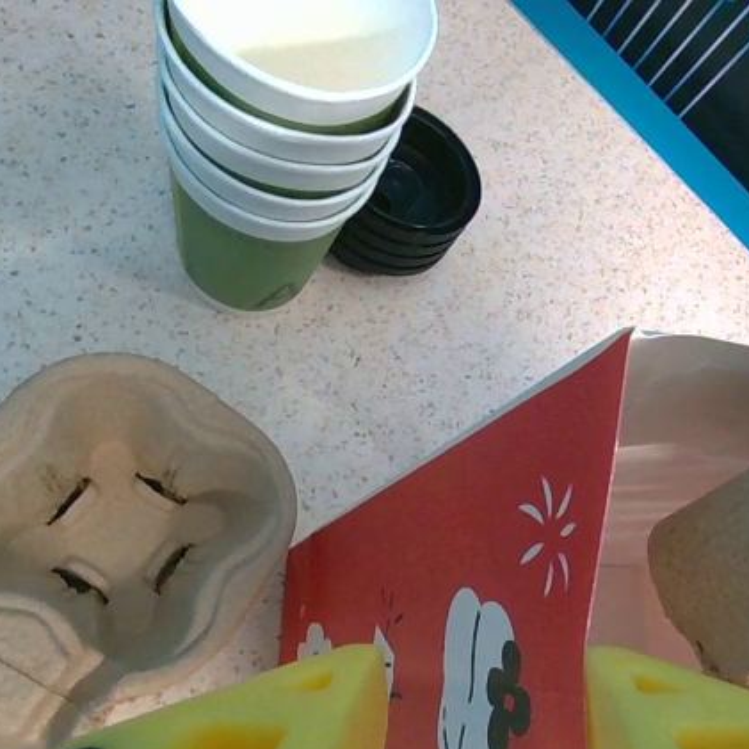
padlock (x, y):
not in the image
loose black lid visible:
yep
